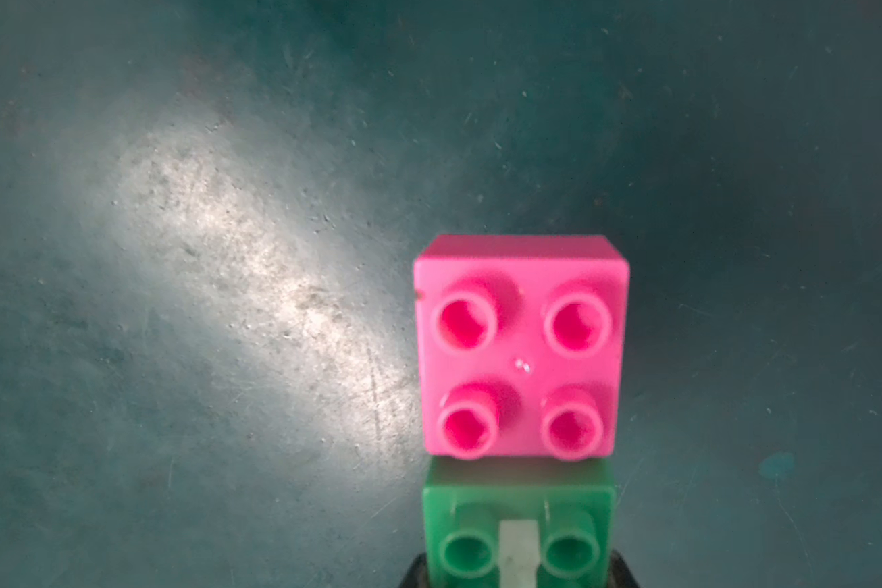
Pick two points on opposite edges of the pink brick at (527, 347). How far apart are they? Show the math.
Physical size ≈ 3.2 cm
Opposite edges: (417, 347), (623, 348)
Size in the image = √((623 - 417)² + (348 - 347)²) = 206 px
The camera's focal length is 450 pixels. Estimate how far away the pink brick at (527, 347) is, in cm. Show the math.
Depth = focal length · physical size / size in the image = 450 · 3.2 / 206 = 7.0 cm
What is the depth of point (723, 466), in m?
0.195
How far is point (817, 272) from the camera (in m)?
0.171
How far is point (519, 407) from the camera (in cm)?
7.3
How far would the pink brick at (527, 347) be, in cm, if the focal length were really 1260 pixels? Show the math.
Depth = focal length · physical size / size in the image = 1260 · 3.2 / 206 = 19.6 cm
